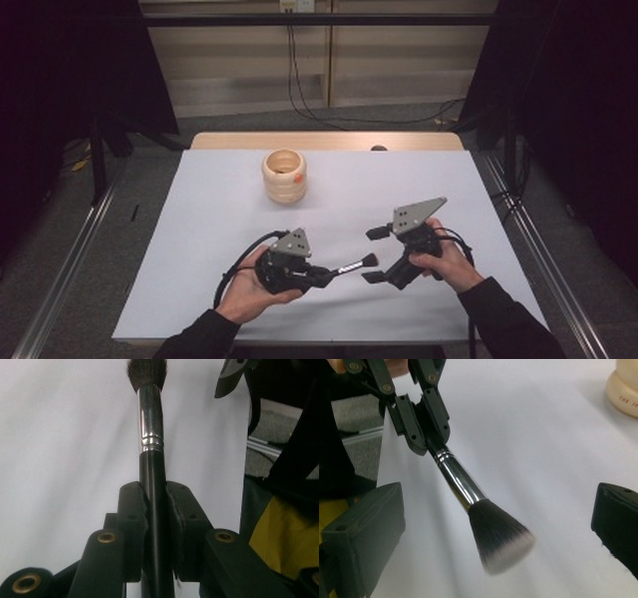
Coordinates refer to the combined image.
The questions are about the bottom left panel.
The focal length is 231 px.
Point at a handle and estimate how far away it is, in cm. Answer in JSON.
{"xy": [152, 534], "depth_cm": 8.3}
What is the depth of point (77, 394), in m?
0.265
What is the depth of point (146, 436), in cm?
10.1
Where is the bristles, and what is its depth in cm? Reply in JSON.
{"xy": [147, 373], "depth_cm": 12.1}
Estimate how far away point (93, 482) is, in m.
0.206
